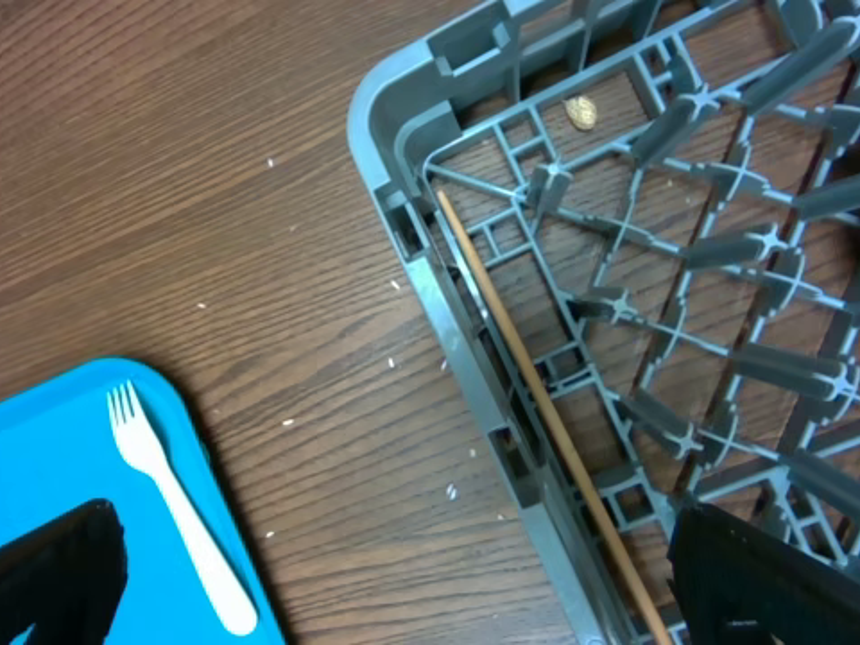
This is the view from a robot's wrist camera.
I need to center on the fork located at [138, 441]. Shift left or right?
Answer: left
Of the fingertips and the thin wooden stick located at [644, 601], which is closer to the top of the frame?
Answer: the fingertips
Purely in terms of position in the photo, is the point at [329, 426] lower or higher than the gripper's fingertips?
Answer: higher
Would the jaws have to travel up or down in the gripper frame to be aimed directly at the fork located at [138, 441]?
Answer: down
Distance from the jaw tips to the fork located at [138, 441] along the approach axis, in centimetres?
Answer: approximately 20.0cm
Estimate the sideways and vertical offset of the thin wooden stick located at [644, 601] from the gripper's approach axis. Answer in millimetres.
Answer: right 117mm / down 165mm
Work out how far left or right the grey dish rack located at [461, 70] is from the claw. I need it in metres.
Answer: right 0.023m
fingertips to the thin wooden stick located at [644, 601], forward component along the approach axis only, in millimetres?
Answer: approximately 124mm
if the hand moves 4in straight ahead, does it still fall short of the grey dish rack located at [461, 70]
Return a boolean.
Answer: true
